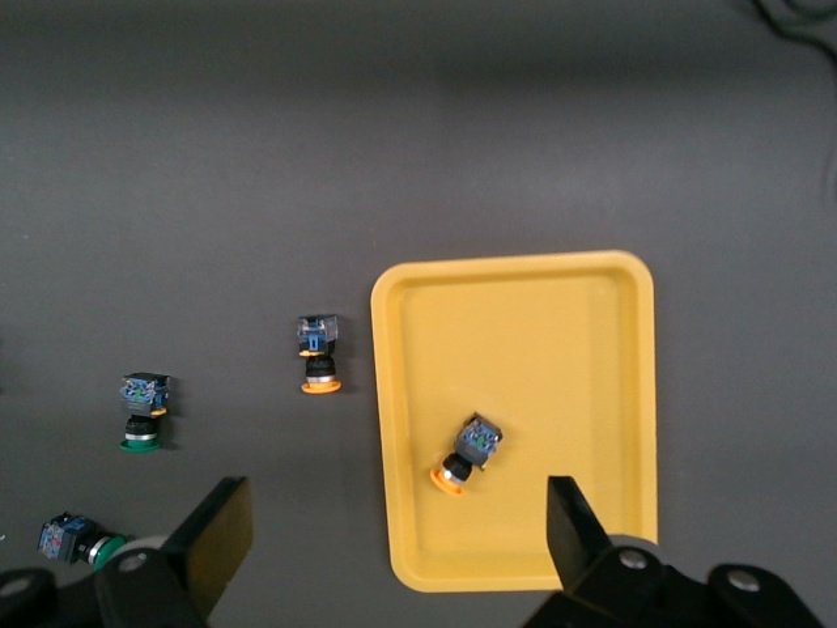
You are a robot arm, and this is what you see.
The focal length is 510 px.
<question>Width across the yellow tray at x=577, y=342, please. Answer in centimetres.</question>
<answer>26.8 centimeters.</answer>
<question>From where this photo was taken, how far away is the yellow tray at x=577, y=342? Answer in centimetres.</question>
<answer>50.6 centimeters.</answer>
